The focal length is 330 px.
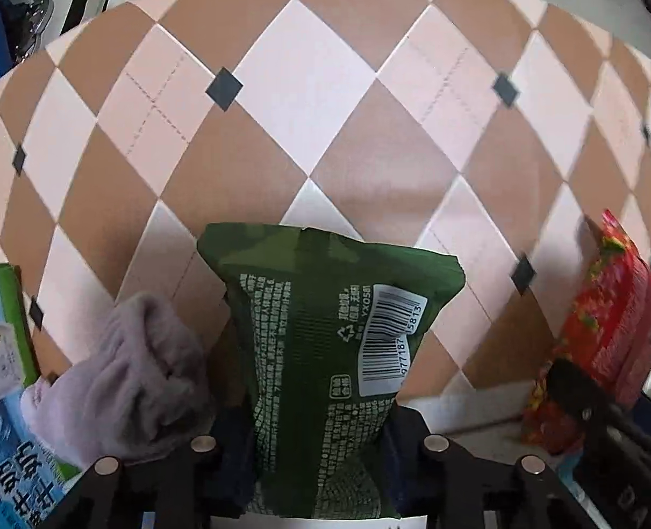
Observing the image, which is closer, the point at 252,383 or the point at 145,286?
the point at 252,383

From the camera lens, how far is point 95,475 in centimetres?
5.2

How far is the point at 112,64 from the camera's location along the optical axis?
0.112 m

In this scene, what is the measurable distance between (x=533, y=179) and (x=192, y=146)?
0.488ft

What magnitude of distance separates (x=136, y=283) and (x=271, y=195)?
0.071m

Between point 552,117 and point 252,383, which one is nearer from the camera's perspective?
point 252,383

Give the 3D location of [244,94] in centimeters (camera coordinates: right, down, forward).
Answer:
(-3.2, -7.0, 11.9)

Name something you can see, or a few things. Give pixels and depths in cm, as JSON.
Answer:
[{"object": "green snack bag", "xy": [330, 361], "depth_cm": 8.0}, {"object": "checkered cloth", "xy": [314, 117], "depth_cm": 12.1}]

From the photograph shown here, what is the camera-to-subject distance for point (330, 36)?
116 millimetres

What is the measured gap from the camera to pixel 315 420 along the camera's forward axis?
0.268ft

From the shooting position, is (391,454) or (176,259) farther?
(176,259)

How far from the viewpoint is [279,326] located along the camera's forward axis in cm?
8.0

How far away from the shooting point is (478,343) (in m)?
0.134

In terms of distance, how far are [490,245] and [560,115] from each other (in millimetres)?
83

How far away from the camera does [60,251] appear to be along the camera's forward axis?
12.4cm

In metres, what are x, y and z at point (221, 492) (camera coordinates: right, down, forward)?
(-0.023, 0.051, 0.058)

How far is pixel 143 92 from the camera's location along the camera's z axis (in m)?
0.116

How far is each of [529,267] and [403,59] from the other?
10.7 cm
